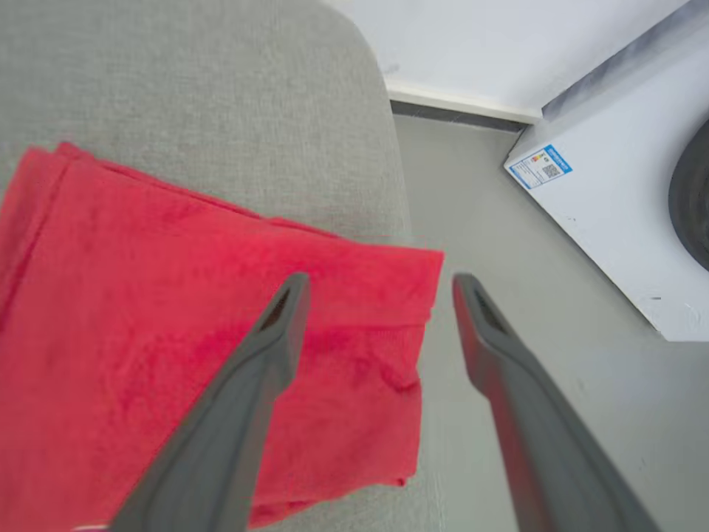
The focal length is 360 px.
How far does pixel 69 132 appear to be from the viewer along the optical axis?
0.629 ft

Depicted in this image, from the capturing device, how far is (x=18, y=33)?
19.5 centimetres

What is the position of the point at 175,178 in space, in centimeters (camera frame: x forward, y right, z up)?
(20.6, -10.0, 4.9)

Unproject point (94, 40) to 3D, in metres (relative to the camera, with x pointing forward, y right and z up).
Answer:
(0.211, -0.152, 0.132)

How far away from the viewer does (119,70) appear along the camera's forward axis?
0.691 ft

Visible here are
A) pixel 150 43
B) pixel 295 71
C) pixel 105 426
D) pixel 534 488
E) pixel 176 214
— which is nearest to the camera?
pixel 534 488

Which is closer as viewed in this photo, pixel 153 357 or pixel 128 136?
pixel 153 357

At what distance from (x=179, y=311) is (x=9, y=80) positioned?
6.05 inches

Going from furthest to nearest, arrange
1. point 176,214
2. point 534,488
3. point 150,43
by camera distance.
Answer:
point 150,43 > point 176,214 > point 534,488

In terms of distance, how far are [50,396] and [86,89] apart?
0.161m

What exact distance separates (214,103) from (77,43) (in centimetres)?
7.9

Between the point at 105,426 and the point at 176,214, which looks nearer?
the point at 105,426

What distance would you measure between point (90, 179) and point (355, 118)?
17.7 centimetres

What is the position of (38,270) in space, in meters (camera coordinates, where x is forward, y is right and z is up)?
(0.145, -0.124, -0.002)

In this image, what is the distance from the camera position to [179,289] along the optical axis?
174 millimetres

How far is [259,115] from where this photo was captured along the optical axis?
23.9cm

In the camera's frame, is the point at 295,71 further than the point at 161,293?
Yes

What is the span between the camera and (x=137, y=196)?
0.569 feet

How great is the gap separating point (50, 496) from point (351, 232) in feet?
0.620

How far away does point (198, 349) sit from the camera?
172mm

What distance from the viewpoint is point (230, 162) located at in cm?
22.2

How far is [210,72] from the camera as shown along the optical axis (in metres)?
0.234

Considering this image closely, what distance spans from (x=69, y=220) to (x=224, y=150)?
9.4cm
